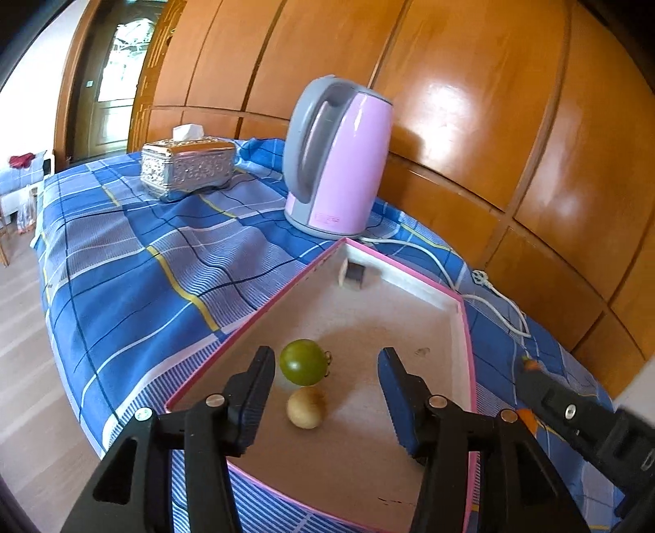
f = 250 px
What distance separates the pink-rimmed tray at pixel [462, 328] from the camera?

0.259 m

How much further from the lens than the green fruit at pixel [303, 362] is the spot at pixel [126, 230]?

0.099 m

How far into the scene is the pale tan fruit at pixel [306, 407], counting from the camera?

0.135 m

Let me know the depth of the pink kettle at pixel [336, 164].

0.320 m

